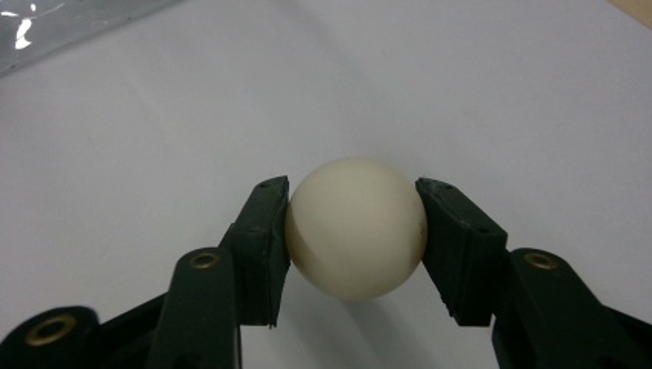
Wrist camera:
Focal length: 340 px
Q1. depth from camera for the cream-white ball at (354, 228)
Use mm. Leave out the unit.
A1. 67

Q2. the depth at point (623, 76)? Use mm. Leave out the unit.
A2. 185

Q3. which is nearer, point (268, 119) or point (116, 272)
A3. point (116, 272)

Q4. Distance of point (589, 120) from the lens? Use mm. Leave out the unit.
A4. 173

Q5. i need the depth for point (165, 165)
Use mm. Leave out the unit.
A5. 157

